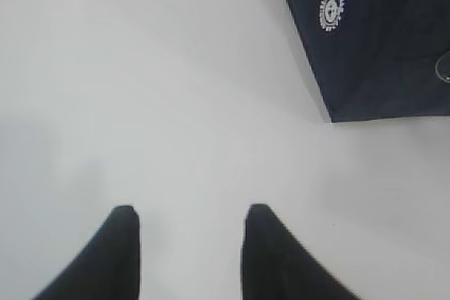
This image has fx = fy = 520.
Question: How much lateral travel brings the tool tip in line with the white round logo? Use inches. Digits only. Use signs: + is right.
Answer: 4.4

